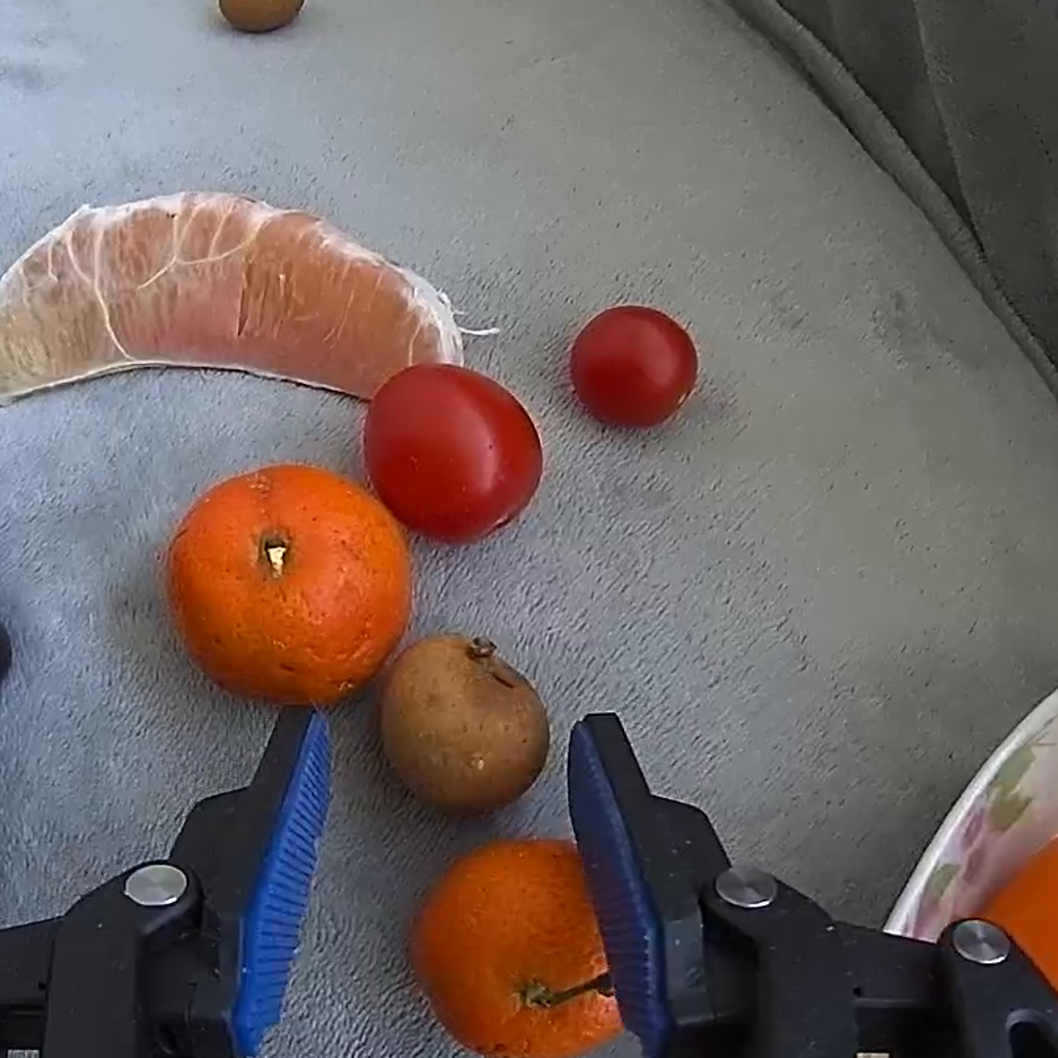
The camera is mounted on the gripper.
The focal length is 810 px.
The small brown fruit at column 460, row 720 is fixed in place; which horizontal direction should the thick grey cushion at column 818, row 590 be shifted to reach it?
left
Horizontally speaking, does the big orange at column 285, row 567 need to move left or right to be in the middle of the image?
right
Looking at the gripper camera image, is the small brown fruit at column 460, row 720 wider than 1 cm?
yep
